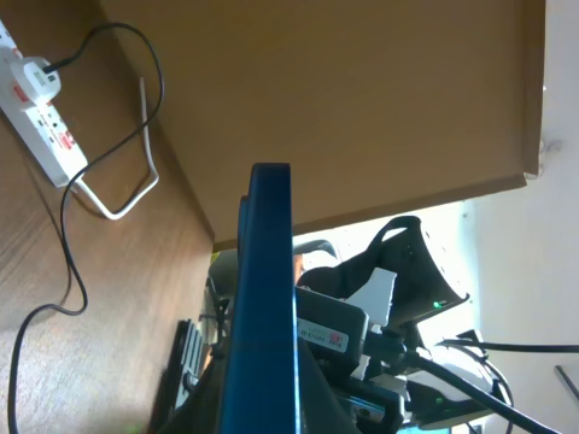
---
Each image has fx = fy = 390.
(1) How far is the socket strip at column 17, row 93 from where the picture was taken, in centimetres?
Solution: Its depth is about 41.4 cm.
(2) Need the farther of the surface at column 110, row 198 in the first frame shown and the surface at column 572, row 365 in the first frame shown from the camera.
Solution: The surface at column 572, row 365 in the first frame shown.
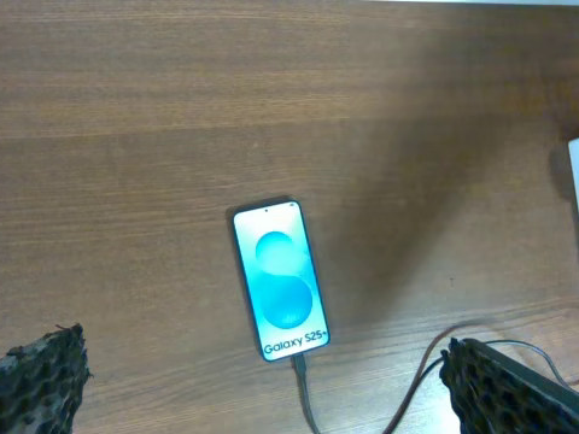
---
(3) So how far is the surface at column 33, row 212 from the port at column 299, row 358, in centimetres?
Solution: It's about 30.3 cm.
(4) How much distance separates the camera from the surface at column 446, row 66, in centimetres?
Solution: That's 50.5 cm.
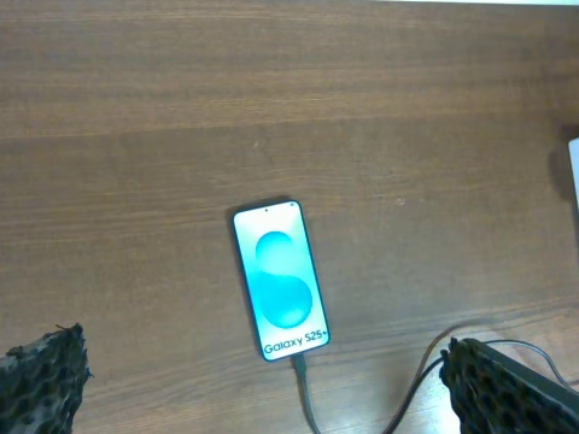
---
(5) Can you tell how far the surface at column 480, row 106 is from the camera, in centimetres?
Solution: Around 51.3 cm.
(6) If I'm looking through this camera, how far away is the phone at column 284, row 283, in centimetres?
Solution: 41.1 cm from the camera.
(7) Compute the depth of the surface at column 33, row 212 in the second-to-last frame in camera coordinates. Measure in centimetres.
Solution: The depth is 36.2 cm.
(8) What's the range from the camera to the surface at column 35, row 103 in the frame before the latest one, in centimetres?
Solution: The camera is 37.2 cm from the surface at column 35, row 103 in the frame before the latest one.
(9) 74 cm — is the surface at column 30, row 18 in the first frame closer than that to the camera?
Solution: Yes
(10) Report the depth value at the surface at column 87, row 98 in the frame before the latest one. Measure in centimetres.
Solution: It's 38.6 cm away.
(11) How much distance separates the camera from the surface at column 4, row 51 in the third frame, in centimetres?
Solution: 36.9 cm.
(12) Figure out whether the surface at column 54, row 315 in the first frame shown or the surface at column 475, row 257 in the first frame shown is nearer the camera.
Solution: It's the surface at column 54, row 315 in the first frame shown.
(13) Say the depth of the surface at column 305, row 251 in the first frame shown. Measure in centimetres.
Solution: The surface at column 305, row 251 in the first frame shown sits about 281.2 cm away.
